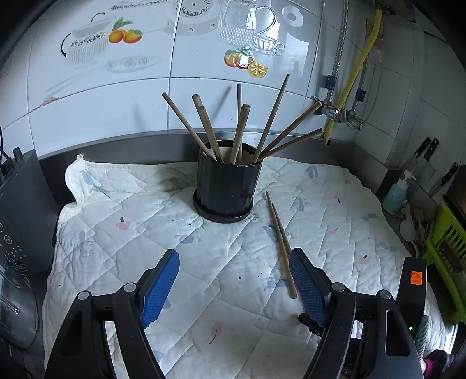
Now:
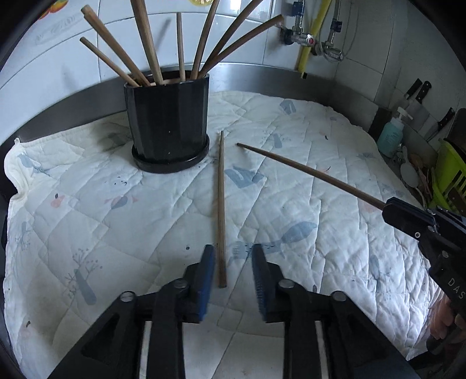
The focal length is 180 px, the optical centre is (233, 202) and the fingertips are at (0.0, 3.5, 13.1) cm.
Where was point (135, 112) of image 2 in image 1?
[209, 177]
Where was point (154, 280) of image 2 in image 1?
[216, 296]
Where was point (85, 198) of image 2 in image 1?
[155, 229]
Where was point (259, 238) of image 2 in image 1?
[283, 276]
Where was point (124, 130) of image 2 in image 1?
[183, 177]
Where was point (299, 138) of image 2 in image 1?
[317, 201]
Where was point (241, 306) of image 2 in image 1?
[270, 316]
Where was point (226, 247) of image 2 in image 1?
[263, 280]
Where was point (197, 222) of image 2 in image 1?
[245, 261]
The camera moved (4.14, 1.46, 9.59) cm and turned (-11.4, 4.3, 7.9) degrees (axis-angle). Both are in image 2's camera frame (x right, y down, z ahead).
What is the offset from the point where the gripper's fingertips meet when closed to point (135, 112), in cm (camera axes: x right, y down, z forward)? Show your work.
Same point in image 1: (209, 177)
Lens distortion: too large to triangulate
Depth ~ 15.5 cm
Right of the camera ~ -10.5 cm
Down from the camera ~ -9.7 cm
From the fingertips = (right, down, depth) - fingertips = (-10.5, -9.7, 15.5) - (0.0, 3.5, 13.1) = (-10.5, -13.2, 2.4) cm
Would closing now pinch that exact spot? no
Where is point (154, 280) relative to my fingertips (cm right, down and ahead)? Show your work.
Same point in image 1: (216, 296)
Lens distortion: too large to triangulate
Depth ~ 12.8 cm
Right of the camera ~ -6.5 cm
Down from the camera ~ 6.4 cm
From the fingertips = (right, down, depth) - fingertips = (-6.5, 6.4, 12.8) - (0.0, 3.5, 13.1) = (-6.5, 2.9, -0.3) cm
Would closing now pinch that exact spot? no
